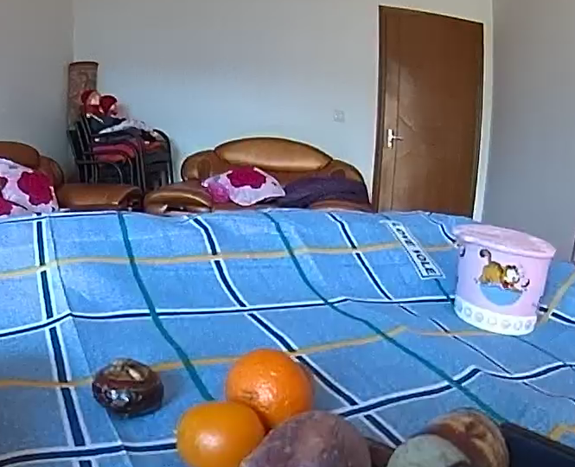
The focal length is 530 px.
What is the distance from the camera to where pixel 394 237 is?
0.59m

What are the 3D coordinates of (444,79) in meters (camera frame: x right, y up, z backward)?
(1.387, 1.375, -4.337)

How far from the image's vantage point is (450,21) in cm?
423.7

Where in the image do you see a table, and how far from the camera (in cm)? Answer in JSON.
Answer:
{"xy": [346, 278], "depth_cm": 51.7}

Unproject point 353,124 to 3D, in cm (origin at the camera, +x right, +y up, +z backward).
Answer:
(57.2, 93.1, -438.9)

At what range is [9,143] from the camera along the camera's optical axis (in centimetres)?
321.6

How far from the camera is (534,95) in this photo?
367.4 cm

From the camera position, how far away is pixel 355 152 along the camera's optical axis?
4.43 metres

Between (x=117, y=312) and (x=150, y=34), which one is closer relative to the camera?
(x=117, y=312)

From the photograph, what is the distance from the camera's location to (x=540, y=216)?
3599 mm

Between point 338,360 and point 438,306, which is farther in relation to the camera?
point 438,306

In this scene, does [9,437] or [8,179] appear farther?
[8,179]

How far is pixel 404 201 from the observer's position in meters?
4.51

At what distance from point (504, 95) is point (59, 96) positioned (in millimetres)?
3689

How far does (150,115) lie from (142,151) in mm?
612

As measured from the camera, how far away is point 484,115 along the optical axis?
4.36 meters

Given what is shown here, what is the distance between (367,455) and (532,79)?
4196 mm

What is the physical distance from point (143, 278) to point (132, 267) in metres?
0.02
